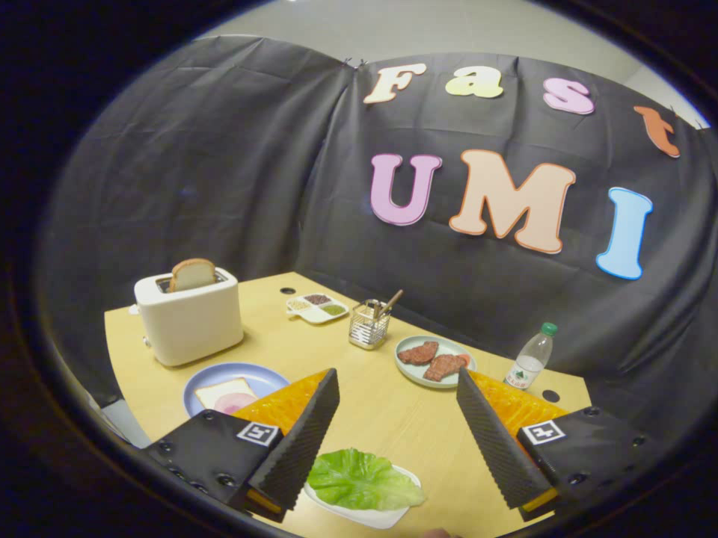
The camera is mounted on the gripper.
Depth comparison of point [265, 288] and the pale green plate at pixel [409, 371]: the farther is point [265, 288].
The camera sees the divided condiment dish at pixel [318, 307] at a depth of 0.737m.
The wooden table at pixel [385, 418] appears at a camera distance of 0.364m.
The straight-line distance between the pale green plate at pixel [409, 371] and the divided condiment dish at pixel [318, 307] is 0.369m.
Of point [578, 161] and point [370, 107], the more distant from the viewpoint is point [370, 107].
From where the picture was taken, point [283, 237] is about 1.078m away.
